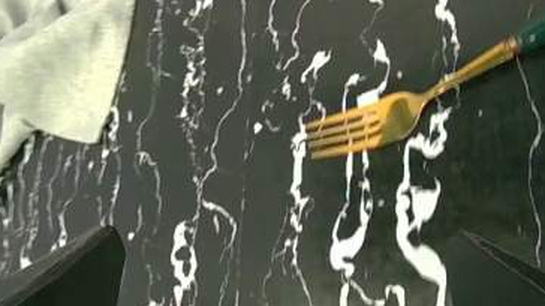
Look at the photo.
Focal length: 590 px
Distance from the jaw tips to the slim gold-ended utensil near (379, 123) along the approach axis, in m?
That'd be 0.126 m.

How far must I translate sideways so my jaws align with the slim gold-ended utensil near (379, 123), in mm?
Looks like 50 mm to the right.

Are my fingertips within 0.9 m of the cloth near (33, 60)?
yes

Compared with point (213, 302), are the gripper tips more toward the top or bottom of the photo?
The gripper tips are nearer the top of the photo than point (213, 302).

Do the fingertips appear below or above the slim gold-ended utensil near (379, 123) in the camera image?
In the camera image, the fingertips are below the slim gold-ended utensil near (379, 123).

